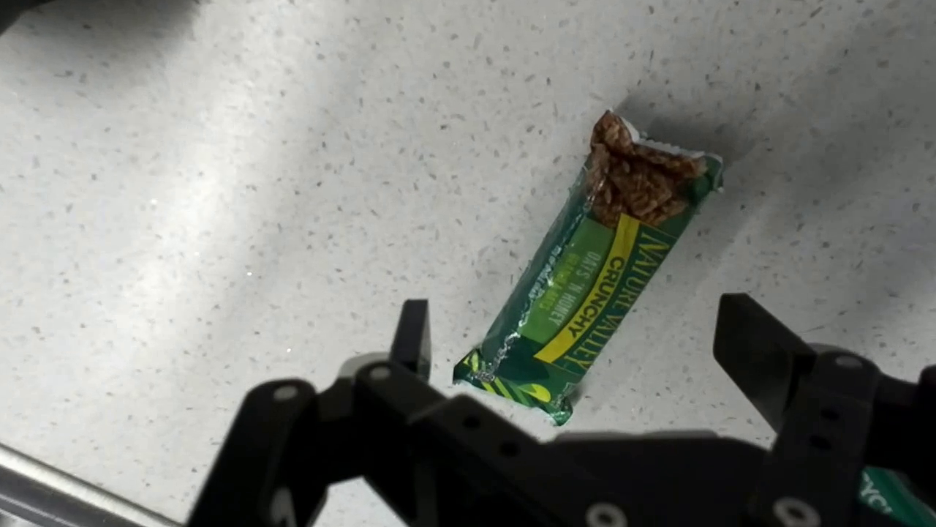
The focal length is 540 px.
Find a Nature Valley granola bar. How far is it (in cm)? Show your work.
Location: (593, 285)
Opposite edges: (516, 401), (665, 144)
Span in pixels = √((665 − 516)² + (401 − 144)²) = 297 px
Actual span ≈ 10.8 cm
Depth = focal length × actual span / span in pixels = 540 × 10.8 / 297 = 19.6 cm
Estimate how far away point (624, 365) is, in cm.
22.9
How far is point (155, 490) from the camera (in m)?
0.264
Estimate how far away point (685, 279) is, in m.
0.215
